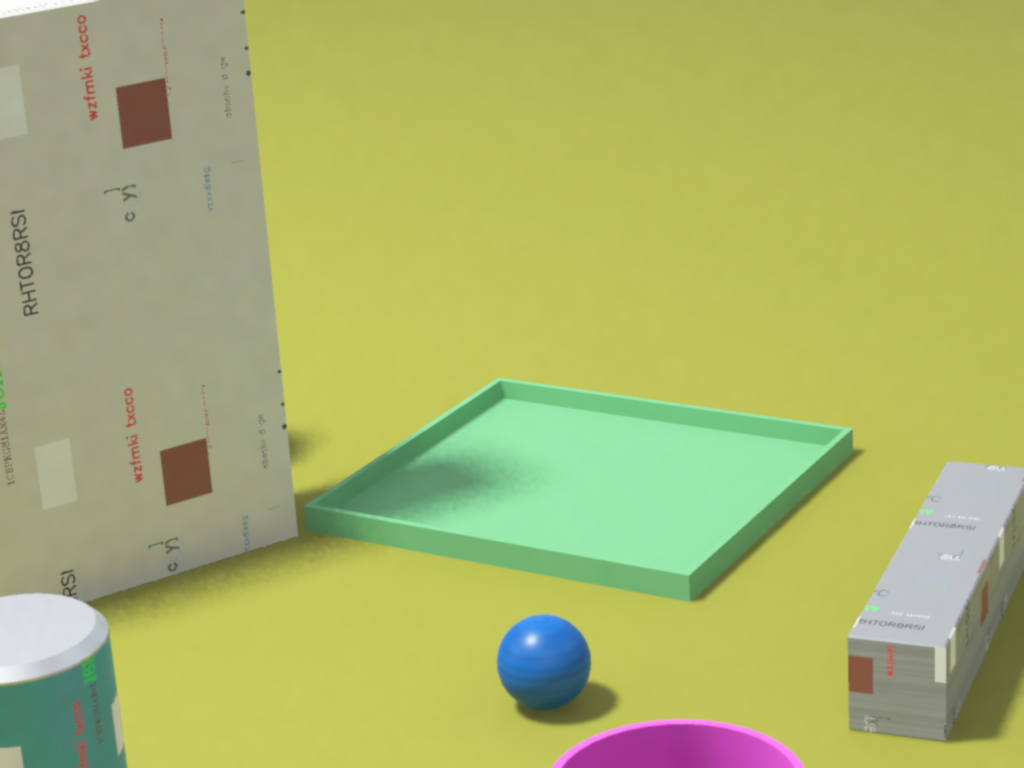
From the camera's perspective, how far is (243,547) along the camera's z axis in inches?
47.56

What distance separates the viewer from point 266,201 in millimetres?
1794

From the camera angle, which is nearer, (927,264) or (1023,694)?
(1023,694)

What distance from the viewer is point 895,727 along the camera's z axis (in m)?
0.998

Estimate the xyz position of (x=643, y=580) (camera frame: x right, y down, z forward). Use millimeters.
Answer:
(61, 91, 1137)

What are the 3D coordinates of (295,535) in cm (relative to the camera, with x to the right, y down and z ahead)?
(-10.7, 7.5, 122.3)

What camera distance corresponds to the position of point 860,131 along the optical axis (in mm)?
1873

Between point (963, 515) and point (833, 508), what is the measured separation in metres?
0.129

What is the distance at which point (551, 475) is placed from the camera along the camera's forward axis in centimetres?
127.0

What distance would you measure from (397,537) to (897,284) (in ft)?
1.515

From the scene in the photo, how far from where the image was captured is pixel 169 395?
1.163 m

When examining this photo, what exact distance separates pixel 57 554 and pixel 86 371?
88 mm

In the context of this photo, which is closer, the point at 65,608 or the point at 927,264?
the point at 65,608

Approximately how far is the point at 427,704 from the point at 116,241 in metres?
0.259

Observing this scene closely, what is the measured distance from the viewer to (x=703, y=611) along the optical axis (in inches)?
44.01

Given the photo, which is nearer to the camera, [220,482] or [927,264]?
[220,482]

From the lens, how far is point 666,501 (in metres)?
1.230
